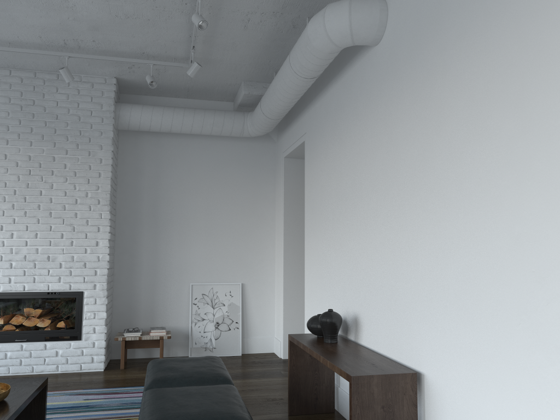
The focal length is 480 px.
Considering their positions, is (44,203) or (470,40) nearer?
(470,40)

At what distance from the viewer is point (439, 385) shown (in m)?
2.49

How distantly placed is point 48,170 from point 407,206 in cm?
401

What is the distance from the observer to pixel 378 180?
3.28 meters

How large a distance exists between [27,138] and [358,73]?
3.63 m

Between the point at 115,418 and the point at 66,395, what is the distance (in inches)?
33.4

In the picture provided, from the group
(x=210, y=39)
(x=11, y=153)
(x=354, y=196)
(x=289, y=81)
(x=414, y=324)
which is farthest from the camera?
(x=11, y=153)

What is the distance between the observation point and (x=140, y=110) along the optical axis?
18.4 feet

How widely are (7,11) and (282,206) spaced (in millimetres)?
3435

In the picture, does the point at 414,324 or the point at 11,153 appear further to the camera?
the point at 11,153

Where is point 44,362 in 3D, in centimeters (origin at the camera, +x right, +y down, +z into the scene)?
(-245, 158, 503)

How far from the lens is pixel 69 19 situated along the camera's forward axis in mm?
4121

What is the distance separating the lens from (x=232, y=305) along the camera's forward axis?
6063 mm

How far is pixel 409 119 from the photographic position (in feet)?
9.43

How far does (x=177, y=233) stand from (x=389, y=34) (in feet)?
12.4

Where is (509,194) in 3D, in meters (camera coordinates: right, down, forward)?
(0.95, -0.06, 2.01)

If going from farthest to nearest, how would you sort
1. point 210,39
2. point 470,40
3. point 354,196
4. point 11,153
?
point 11,153 → point 210,39 → point 354,196 → point 470,40

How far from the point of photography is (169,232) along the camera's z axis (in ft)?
19.7

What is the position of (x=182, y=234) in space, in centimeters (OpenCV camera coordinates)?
(-121, 30, 605)

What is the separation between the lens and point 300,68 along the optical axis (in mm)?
3867

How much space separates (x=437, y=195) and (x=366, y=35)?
52.0 inches

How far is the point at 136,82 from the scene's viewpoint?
564 cm

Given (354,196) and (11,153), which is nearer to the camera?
(354,196)
